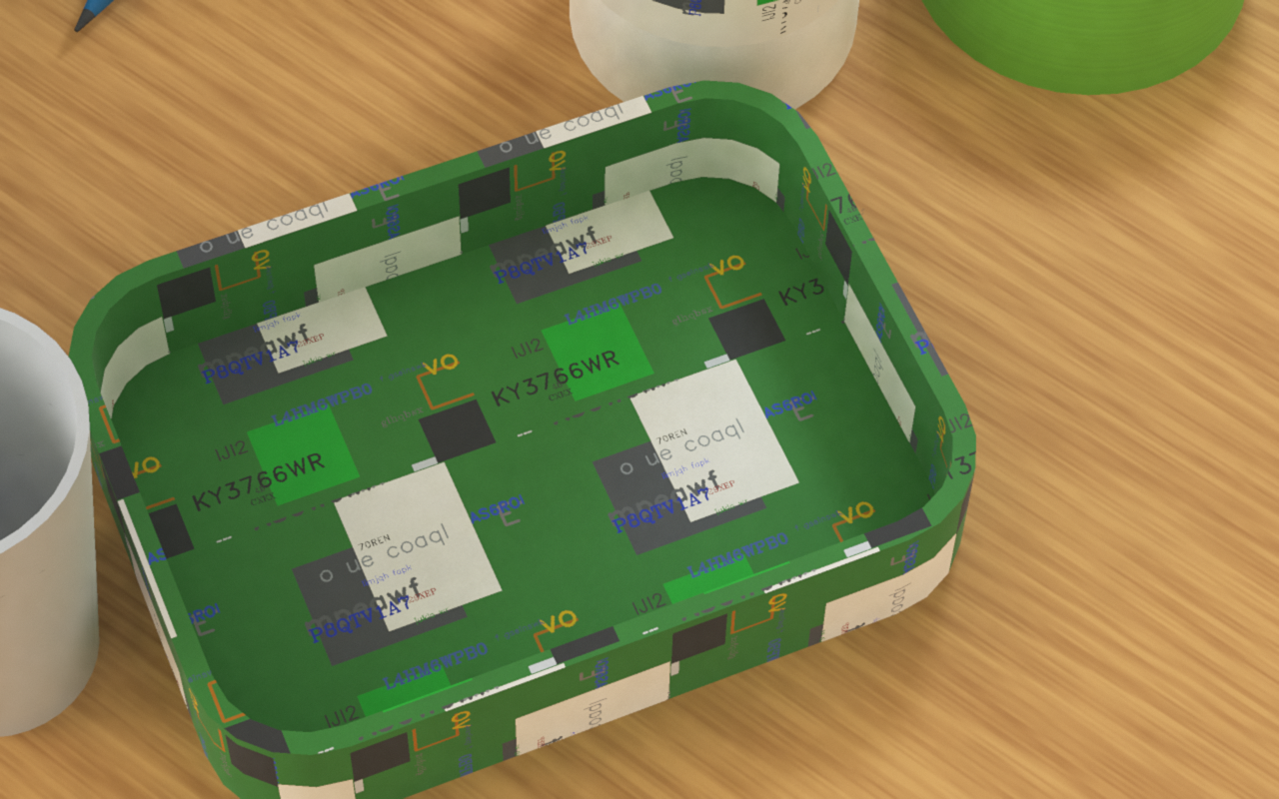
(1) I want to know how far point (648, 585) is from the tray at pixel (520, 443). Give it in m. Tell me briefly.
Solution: roughly 0.058 m
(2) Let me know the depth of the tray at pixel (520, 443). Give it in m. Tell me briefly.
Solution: Around 0.935 m.
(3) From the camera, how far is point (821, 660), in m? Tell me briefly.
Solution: Maybe 0.904 m.
